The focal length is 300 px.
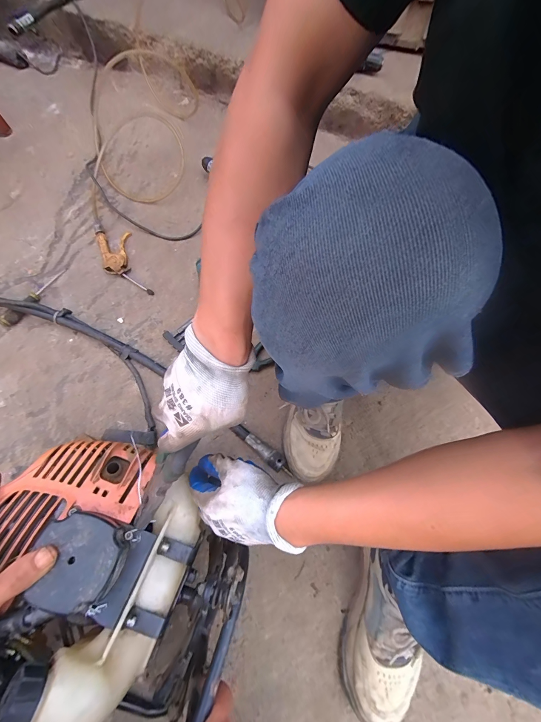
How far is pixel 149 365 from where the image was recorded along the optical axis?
2.031 ft

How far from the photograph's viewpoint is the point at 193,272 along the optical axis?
2.428 ft

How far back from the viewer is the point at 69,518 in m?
0.304

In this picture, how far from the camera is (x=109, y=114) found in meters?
0.919

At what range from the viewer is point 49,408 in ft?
1.966

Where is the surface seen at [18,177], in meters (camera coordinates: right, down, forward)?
(-0.725, -0.528, 0.857)

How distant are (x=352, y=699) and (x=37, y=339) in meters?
0.853

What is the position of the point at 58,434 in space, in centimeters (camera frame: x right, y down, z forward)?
(-41.0, 14.2, 57.7)

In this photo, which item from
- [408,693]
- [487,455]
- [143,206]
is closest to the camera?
[487,455]

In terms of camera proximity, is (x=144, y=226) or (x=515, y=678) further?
(x=144, y=226)

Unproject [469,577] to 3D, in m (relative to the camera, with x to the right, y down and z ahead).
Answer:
(0.204, 0.222, 0.306)

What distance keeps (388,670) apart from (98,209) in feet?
3.629

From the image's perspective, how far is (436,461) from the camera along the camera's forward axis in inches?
10.45

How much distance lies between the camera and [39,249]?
2.508 feet

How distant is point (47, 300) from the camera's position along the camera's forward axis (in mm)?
707

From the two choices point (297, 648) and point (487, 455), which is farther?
point (297, 648)

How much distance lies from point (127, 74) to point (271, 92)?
48.07 inches

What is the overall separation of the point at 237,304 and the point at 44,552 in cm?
29.1

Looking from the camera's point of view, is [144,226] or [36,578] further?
[144,226]

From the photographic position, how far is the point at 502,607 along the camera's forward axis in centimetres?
27.4

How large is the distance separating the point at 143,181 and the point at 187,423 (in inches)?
33.34

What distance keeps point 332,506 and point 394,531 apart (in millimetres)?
53

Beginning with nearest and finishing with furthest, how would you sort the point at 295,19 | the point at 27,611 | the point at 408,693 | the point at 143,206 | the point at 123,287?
the point at 295,19 < the point at 27,611 < the point at 408,693 < the point at 123,287 < the point at 143,206
